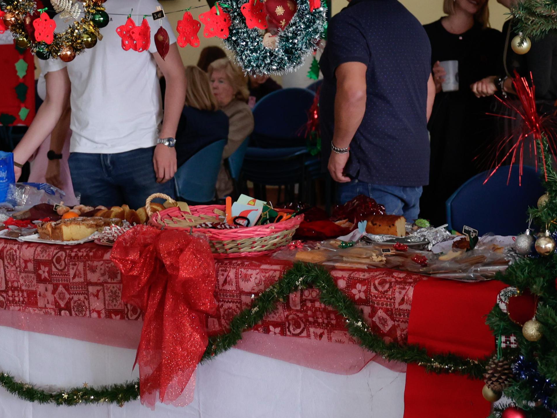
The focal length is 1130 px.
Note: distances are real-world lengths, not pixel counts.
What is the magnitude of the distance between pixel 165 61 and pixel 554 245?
1.91 m

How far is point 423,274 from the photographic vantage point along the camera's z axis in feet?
9.74

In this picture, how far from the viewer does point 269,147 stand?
686cm

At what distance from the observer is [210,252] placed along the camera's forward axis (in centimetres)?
324

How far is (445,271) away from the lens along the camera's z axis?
297 cm

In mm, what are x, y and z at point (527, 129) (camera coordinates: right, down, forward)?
(635, -202, 2863)

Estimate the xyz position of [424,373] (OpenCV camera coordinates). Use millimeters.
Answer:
(378, 421, 2948)

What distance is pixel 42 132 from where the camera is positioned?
4.20 meters

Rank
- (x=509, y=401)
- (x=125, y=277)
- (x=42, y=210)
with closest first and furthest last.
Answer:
1. (x=509, y=401)
2. (x=125, y=277)
3. (x=42, y=210)

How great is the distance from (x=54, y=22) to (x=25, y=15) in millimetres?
97

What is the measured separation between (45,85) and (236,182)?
7.18ft

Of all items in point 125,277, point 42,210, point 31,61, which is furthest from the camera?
point 31,61

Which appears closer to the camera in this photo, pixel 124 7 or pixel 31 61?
pixel 124 7

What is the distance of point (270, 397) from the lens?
10.6ft

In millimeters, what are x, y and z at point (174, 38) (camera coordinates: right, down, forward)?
(-487, -800, 5290)

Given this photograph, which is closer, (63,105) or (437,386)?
(437,386)

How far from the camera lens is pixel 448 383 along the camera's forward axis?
9.54 feet

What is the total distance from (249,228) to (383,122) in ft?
2.03

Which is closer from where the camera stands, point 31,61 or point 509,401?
point 509,401

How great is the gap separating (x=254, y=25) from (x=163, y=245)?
2.54 feet

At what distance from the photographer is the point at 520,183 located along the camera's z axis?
3.78 metres

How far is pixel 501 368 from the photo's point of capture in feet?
8.93

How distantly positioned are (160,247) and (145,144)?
0.95 meters
